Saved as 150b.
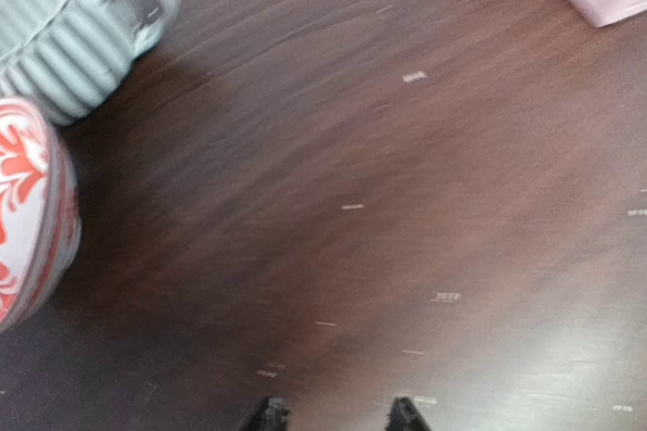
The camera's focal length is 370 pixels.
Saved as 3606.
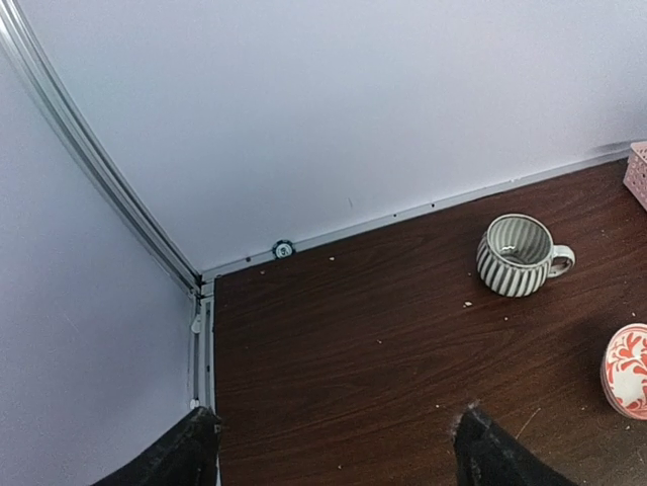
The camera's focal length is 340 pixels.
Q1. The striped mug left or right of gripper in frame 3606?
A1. right

